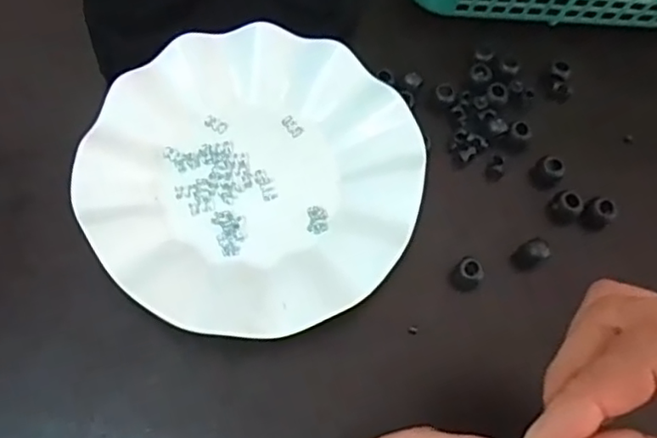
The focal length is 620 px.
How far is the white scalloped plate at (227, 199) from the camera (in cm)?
35.6
